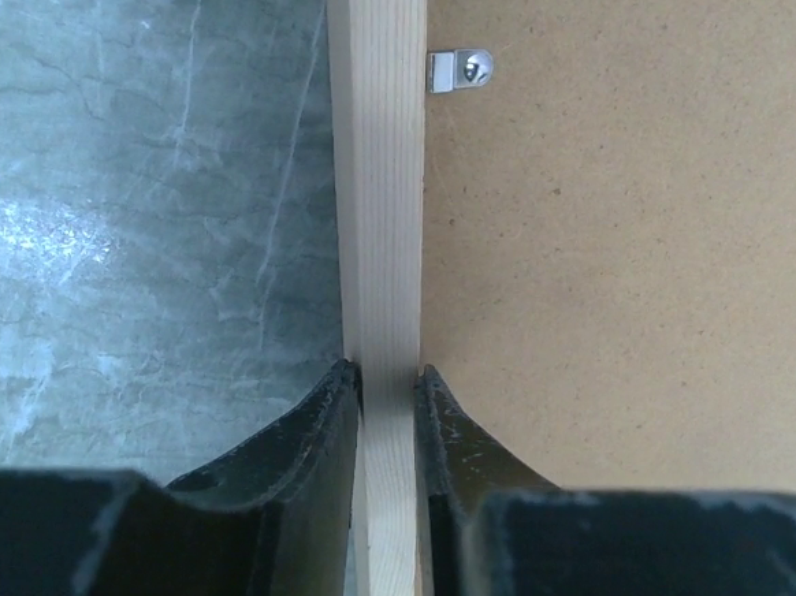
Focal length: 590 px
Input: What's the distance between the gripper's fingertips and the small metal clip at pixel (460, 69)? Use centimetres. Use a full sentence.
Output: The straight-line distance between the gripper tips and the small metal clip at pixel (460, 69) is 7.3 cm.
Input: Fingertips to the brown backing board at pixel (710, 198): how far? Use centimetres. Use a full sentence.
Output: Measured from the fingertips, the brown backing board at pixel (710, 198) is 10.0 cm away.
